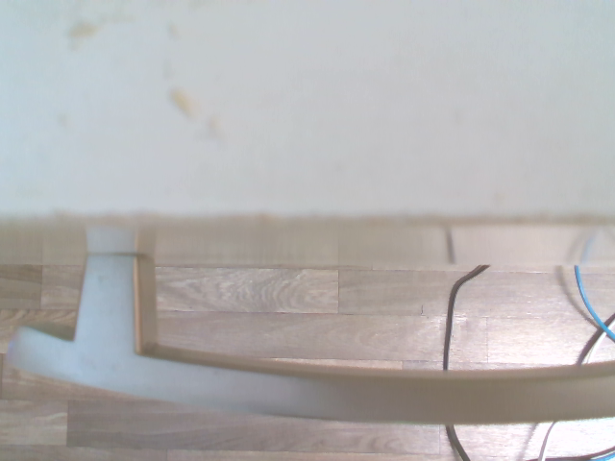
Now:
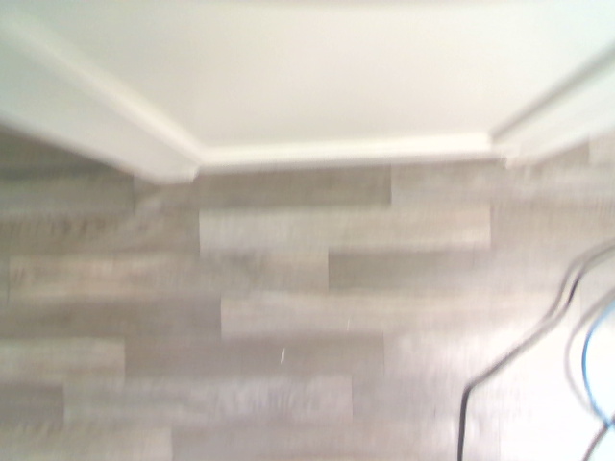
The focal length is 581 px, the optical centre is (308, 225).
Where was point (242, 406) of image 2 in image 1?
[226, 297]
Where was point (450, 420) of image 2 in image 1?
[436, 321]
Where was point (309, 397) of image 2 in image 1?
[295, 290]
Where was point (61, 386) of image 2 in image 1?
[41, 266]
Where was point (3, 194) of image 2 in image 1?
out of view
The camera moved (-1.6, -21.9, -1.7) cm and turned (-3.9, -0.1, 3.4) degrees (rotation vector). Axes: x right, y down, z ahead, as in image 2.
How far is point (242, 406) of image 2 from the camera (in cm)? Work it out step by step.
Same point in image 1: (226, 297)
Lens distortion: small
Corrected for the turn = (226, 297) rotated by (3.9, 0.1, -3.4) degrees = (231, 262)
Parallax in y = 262 - 406 = -144 px
Pixels from centre = 262 - 225 = 37 px
Depth = (focal length × move down - pixels from centre × move ahead) / parallax = (581 × (-21.9) - 37 × (-1.7)) / (-144) = (-12723.9 - (-62.9)) / (-144) = -12661 / (-144) = 87.9 cm
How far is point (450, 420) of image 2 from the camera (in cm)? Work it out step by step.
Same point in image 1: (436, 321)
Lens distortion: small
Corrected for the turn = (436, 321) rotated by (3.9, 0.1, -3.4) degrees = (440, 273)
Parallax in y = 273 - 420 = -147 px
Pixels from centre = 273 - 225 = 48 px
Depth = (focal length × move down - pixels from centre × move ahead) / parallax = (581 × (-21.9) - 48 × (-1.7)) / (-147) = (-12723.9 - (-81.6)) / (-147) = -12642.3 / (-147) = 86.0 cm
